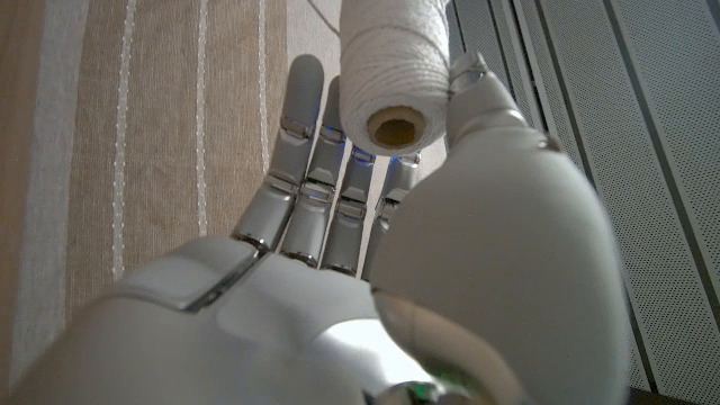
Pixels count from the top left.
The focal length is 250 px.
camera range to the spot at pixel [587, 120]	898 mm.
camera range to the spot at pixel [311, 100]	109 mm.
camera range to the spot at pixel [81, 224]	341 mm.
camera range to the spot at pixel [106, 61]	407 mm.
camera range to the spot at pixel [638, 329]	793 mm.
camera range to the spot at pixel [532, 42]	1068 mm.
